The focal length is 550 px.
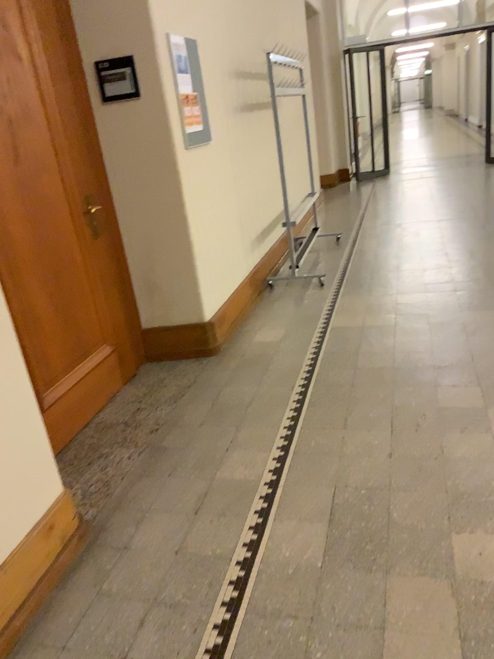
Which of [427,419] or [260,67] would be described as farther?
[260,67]

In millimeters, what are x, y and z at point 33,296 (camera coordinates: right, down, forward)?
(-962, -119, 2484)

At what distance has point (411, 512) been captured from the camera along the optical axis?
1917 millimetres

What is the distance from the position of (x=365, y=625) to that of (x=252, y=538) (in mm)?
492

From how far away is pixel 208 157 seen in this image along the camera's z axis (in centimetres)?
353

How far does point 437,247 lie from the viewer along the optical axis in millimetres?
4973

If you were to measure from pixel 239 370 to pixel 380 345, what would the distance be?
854mm

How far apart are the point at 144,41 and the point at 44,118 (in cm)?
71

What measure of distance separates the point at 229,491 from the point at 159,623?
61 centimetres

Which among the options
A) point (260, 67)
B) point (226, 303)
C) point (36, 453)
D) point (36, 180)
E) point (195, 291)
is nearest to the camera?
point (36, 453)

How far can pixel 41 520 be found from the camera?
1.83 m

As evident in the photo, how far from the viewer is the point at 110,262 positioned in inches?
124

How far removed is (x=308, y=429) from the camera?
252cm

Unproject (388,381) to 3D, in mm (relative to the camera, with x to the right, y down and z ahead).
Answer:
(738, 303, 2834)

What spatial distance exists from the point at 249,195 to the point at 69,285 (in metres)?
2.10

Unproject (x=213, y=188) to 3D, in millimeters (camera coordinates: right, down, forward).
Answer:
(-214, -890, 3633)

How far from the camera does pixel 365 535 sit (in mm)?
1846

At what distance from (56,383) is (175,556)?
1.12m

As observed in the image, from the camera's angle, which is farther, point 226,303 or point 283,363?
point 226,303

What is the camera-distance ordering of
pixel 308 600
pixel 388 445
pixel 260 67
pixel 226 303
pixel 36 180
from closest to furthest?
pixel 308 600 → pixel 388 445 → pixel 36 180 → pixel 226 303 → pixel 260 67

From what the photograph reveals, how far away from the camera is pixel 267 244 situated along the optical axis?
15.9 feet

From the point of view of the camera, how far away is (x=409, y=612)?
1554mm

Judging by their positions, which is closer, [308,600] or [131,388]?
[308,600]
